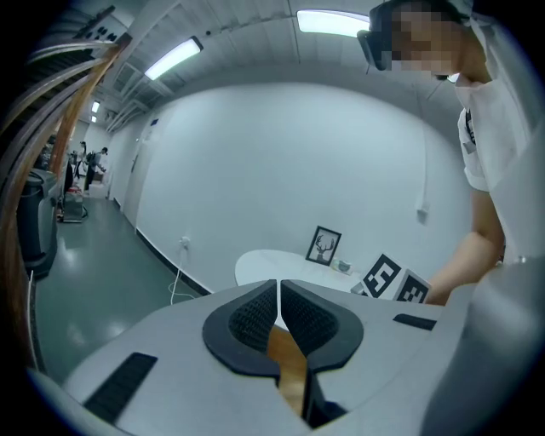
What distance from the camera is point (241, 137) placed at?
3.132 feet

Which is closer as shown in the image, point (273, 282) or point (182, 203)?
point (273, 282)

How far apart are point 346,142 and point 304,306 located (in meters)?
1.019

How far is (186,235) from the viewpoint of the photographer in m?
1.041

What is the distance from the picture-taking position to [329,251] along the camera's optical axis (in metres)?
0.686

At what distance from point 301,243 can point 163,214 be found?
1464 millimetres

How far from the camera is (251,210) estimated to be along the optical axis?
899 millimetres

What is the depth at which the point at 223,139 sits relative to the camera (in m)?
0.997

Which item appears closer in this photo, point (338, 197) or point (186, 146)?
point (338, 197)

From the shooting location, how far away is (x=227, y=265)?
36.47 inches

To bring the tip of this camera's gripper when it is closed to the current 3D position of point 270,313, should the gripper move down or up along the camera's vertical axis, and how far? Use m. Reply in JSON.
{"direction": "down", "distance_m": 0.023}

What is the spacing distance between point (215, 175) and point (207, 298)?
110.0 centimetres

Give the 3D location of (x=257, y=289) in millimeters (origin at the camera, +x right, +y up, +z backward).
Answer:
(-14, -55, -89)

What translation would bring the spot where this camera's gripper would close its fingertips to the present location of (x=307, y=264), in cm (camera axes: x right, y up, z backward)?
(15.5, -19.4, -52.3)

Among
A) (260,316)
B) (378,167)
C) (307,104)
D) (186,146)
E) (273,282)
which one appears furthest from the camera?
(186,146)

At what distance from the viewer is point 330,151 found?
2.589 ft

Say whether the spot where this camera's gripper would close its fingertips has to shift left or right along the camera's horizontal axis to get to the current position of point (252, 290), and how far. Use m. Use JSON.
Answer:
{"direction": "left", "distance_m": 0.026}

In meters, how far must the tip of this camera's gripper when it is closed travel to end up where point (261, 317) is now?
0.041

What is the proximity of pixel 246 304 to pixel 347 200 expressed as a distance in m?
0.849

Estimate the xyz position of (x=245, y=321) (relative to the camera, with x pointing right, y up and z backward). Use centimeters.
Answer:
(-1.9, -6.4, -6.5)

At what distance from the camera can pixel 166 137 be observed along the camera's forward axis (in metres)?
1.243

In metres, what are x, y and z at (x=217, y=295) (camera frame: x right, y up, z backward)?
(-0.041, -0.055, -0.077)

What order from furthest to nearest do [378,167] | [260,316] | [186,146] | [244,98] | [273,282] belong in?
[186,146]
[244,98]
[378,167]
[273,282]
[260,316]

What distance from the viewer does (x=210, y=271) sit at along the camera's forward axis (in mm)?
964

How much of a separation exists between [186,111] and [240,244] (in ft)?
6.042

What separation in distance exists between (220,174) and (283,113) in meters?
0.722
